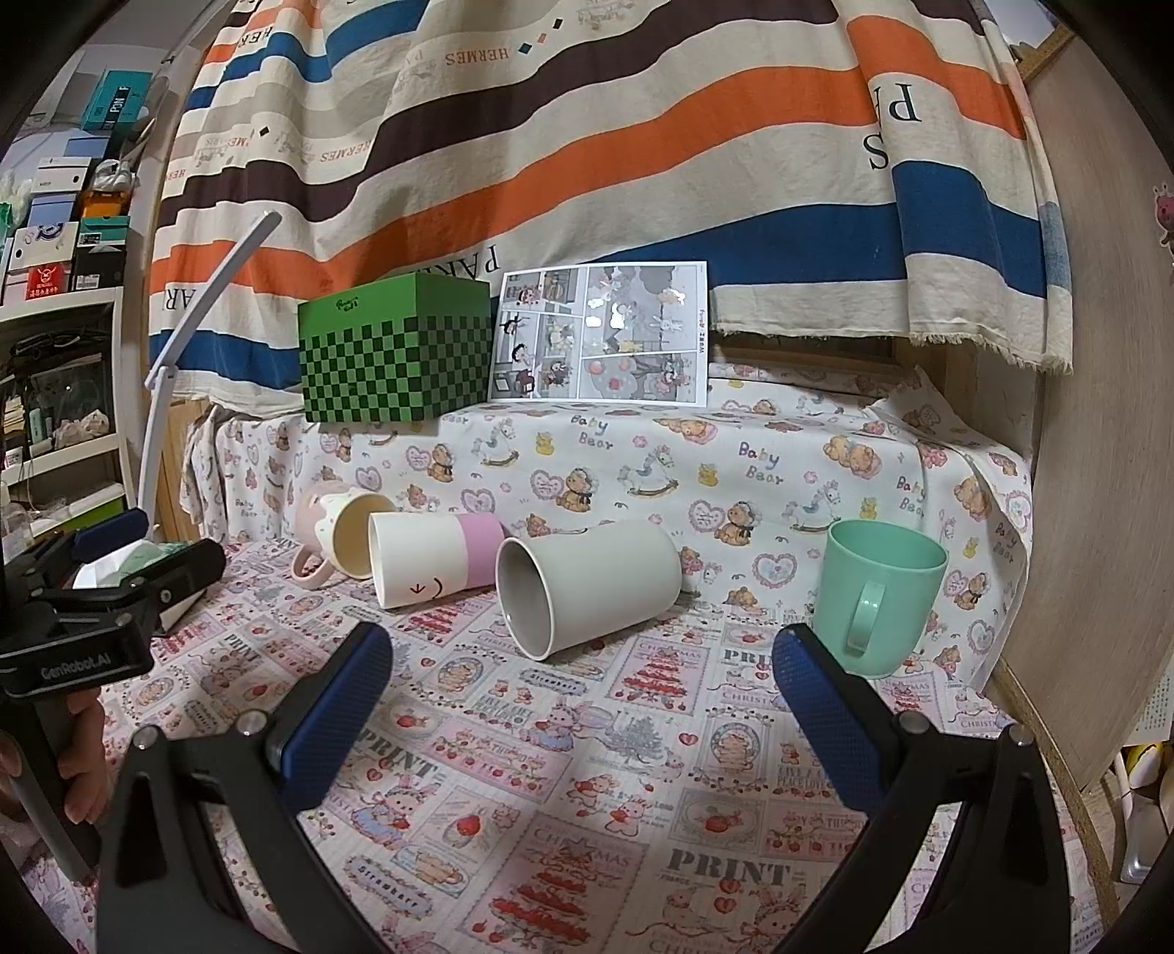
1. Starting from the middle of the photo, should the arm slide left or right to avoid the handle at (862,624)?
left
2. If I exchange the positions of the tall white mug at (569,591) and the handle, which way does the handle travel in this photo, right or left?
left
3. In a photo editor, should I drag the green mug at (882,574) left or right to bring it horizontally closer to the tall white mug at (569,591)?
left
